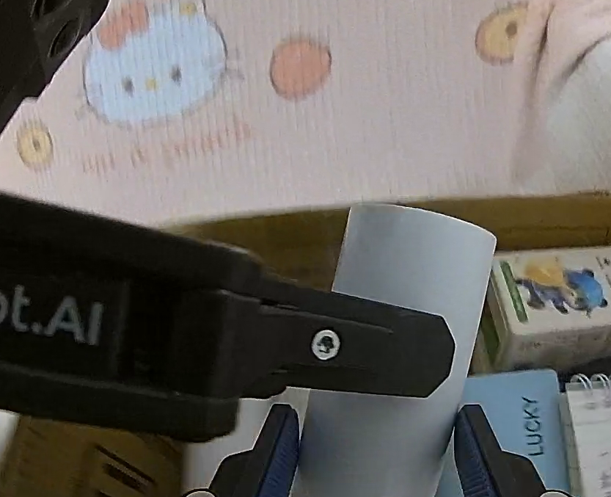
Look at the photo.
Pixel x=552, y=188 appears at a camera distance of 37.9 cm.
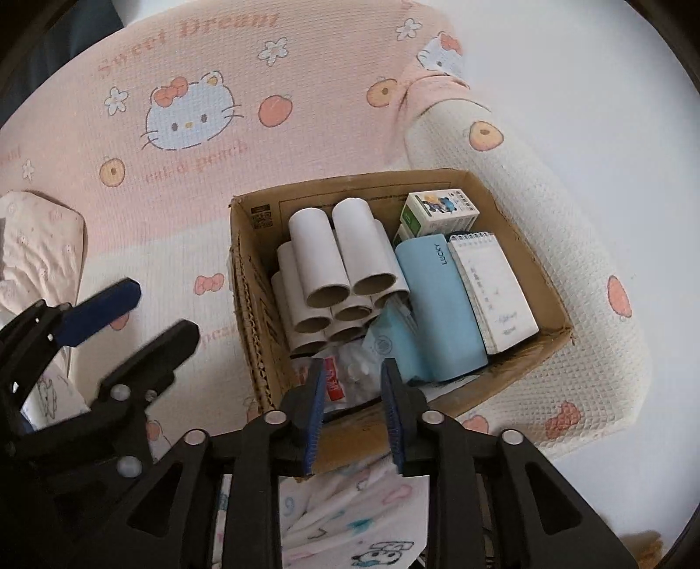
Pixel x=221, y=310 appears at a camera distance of 41.6 cm.
